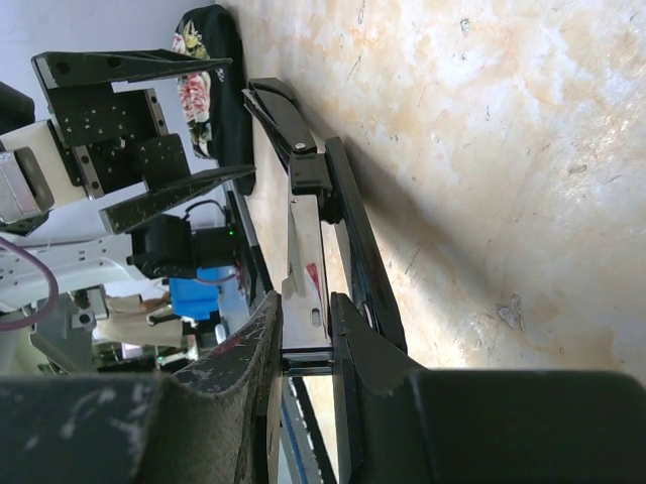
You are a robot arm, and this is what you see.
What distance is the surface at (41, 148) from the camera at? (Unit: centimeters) Close to 26.8 centimeters.
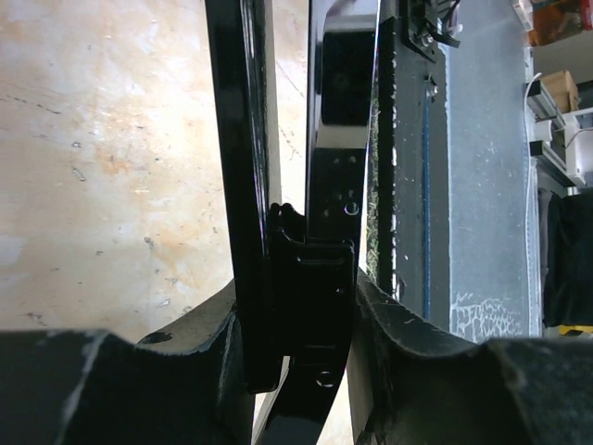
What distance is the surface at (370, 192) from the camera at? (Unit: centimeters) Close to 33.7 centimeters.
